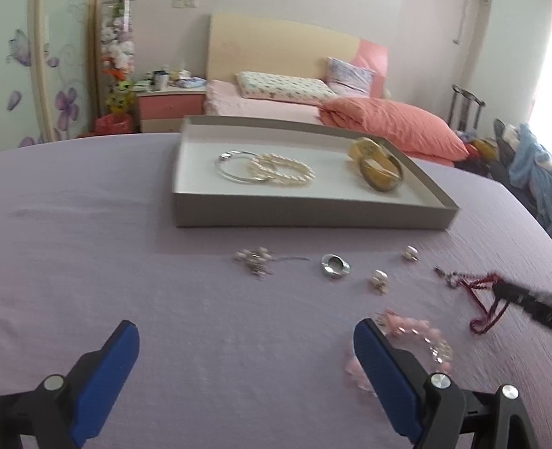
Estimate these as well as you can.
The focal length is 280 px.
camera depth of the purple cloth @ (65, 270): 17.5 cm
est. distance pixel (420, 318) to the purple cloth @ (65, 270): 29.3 cm
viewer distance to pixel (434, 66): 222.2 cm
